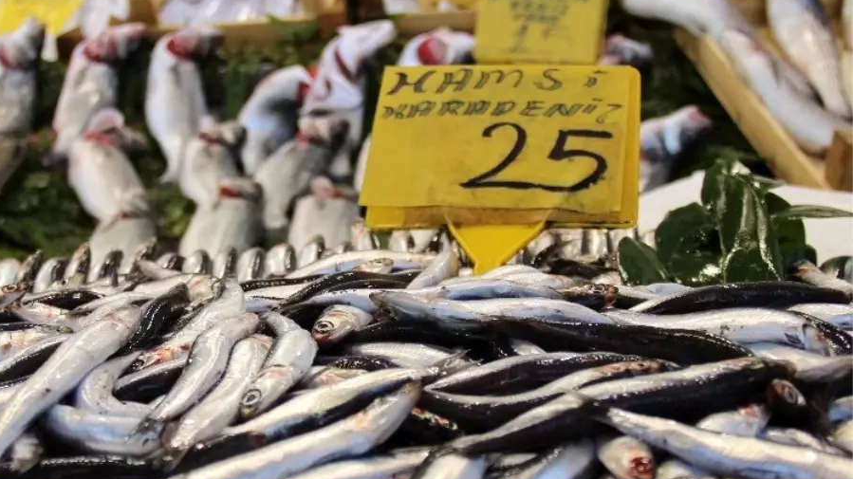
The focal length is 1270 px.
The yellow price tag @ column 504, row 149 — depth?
About 29.3 inches.

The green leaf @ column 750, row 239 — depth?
About 27.2 inches.

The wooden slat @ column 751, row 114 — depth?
About 36.2 inches.

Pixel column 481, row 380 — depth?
About 21.1 inches.

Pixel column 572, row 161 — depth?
About 29.0 inches.

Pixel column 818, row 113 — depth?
About 35.7 inches.

